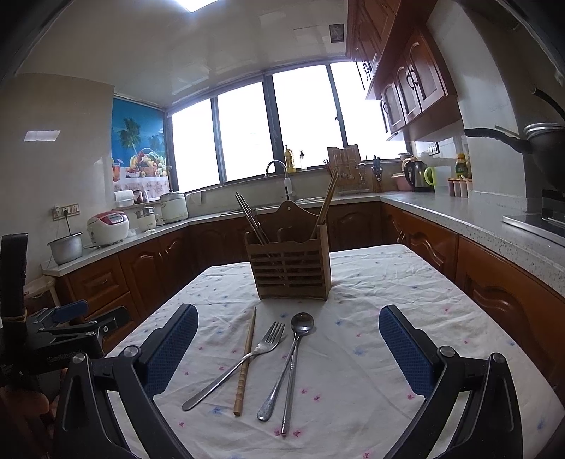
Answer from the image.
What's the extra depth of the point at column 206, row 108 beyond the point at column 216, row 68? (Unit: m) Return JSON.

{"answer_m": 0.46}

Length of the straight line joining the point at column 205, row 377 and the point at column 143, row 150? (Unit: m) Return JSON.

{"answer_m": 2.43}

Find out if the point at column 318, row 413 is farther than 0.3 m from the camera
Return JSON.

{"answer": false}

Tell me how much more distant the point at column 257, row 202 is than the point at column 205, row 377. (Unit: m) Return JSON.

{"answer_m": 1.80}

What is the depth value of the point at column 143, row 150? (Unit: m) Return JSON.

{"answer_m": 1.81}

